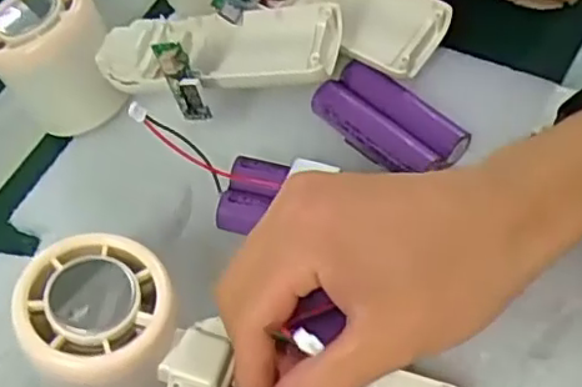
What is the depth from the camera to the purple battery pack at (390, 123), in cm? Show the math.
Opposite edges: (326, 81), (446, 167)
Real span across the line of sight ~ 6.7 cm
Span in pixels = sqrt((446 - 326)**2 + (167 - 81)**2) = 148 px
Focal length ~ 730 px
Distance = focal length * real span / span in pixels = 730 * 6.7 / 148 = 33.0 cm
